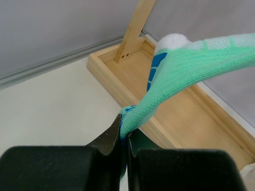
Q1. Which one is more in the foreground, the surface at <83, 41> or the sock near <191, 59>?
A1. the sock near <191, 59>

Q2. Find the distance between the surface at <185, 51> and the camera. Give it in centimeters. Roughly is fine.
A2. 9 cm

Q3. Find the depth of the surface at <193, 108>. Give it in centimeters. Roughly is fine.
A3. 48 cm

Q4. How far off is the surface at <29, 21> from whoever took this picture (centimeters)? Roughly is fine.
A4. 34 cm

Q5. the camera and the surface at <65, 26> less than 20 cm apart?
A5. no

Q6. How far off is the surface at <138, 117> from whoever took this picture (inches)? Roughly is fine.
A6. 4 in

